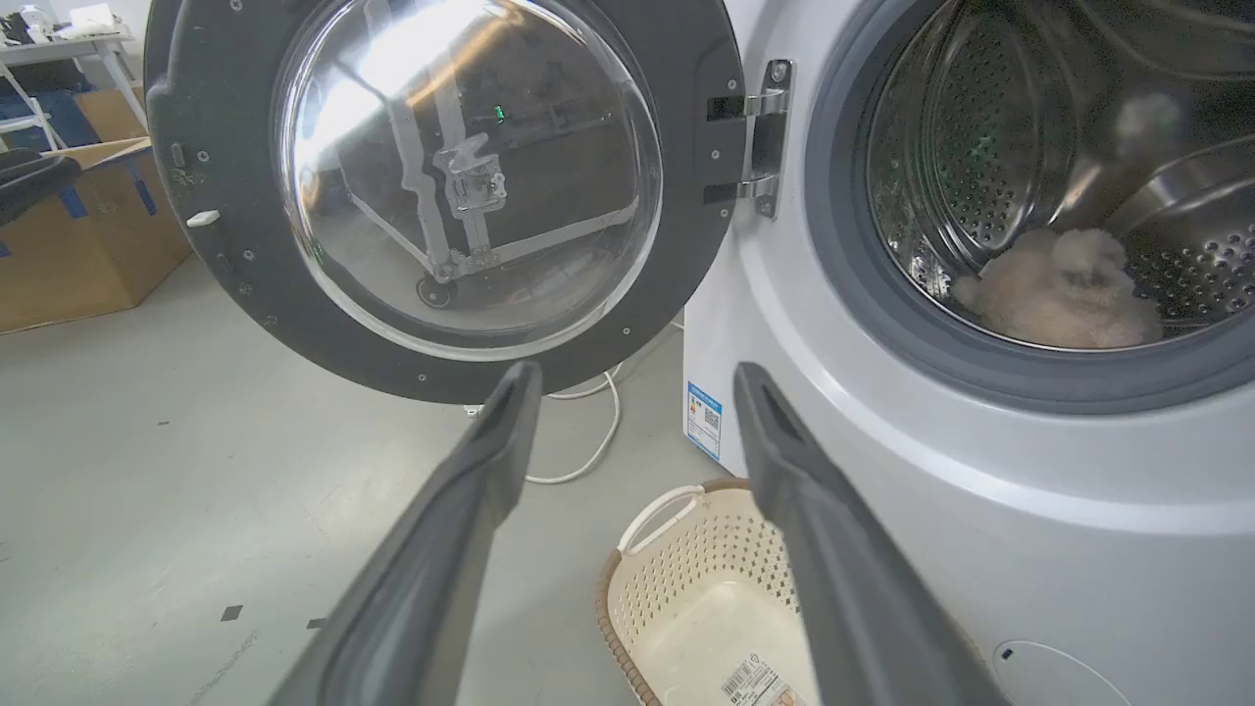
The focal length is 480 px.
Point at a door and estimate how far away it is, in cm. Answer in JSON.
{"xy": [452, 186], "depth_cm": 33.0}
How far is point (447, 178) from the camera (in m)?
0.33
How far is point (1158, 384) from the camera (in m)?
0.29
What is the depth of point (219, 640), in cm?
55.8
